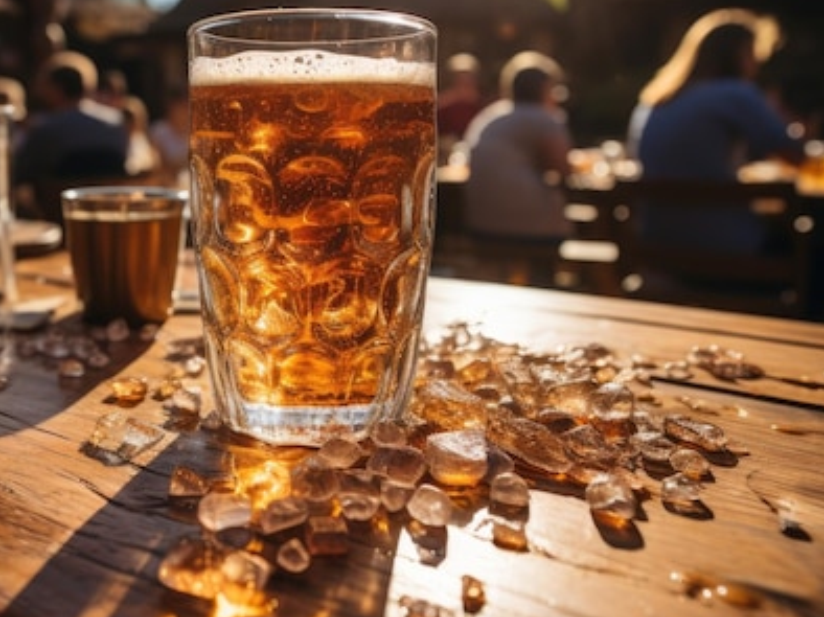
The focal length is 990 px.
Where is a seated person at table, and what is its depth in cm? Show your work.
Position in the image: (710, 128)
Edge pixels: (693, 243), (728, 9)
Size in pixels = √((728 − 693)² + (243 − 9)²) = 237 px
Actual size ≈ 80.0 cm
Depth = focal length × actual size ÷ size in pixels = 990 × 80.0 ÷ 237 = 334.2 cm
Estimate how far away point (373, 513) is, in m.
0.866
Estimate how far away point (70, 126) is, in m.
4.291
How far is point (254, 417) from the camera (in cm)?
100.1
